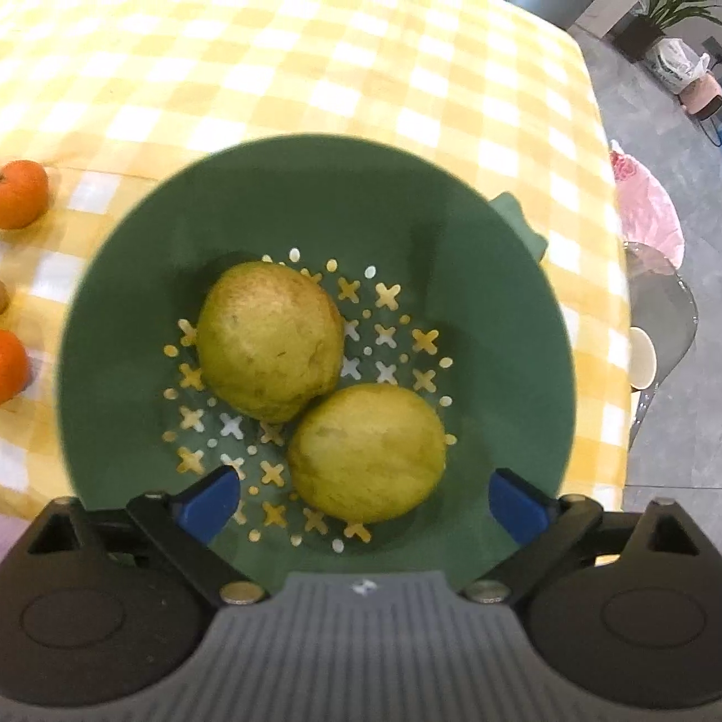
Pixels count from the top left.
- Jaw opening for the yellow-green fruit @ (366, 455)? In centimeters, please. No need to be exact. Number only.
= 6
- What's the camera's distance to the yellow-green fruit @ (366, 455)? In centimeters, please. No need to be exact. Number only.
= 16
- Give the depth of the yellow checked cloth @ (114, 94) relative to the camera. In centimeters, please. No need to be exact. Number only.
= 20
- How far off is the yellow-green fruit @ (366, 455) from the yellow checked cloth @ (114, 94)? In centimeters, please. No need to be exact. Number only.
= 29
